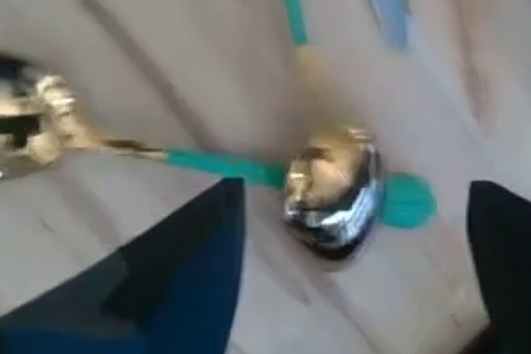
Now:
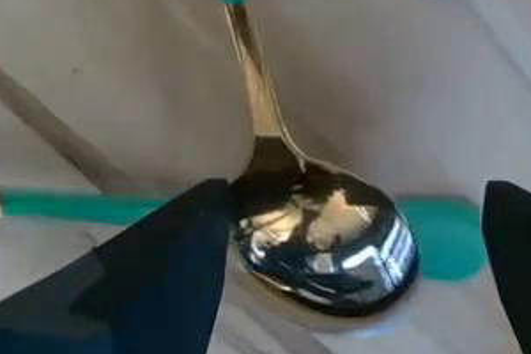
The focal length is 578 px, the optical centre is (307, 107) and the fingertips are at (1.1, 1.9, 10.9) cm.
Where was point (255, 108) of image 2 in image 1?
[307, 110]
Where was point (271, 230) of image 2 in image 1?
[294, 194]
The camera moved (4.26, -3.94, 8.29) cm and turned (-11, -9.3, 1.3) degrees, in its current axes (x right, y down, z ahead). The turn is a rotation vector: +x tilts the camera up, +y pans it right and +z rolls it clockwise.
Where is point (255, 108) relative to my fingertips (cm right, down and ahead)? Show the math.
In image 1: (307, 110)
Lens distortion: small
With the camera's turn undone = (307, 110) rotated by (11, 9.3, -1.3) degrees = (402, -4)
Parallax in x = 402 − 255 = 147 px
Pixels from centre = 402 − 307 = 95 px
Depth = (focal length × move right − pixels from centre × move ahead) ÷ parallax = (578 × 4.26 − 95 × 8.29) ÷ 147 = (2462.28 − 787.55) ÷ 147 = 1674.73 ÷ 147 = 11.4 cm
Right of the camera = (x − centre x) × depth ÷ focal length = (255 − 307) × 11.4 ÷ 578 = -1.0 cm
Down from the camera = (y − centre y) × depth ÷ focal length = (108 − 107) × 11.4 ÷ 578 = 0.0 cm
Offset = (right, down, depth) − fingertips = (-1.0, 0.0, 11.4) − (1.1, 1.9, 10.9) = (-2.1, -1.9, 0.5) cm
Between the fingers? maybe
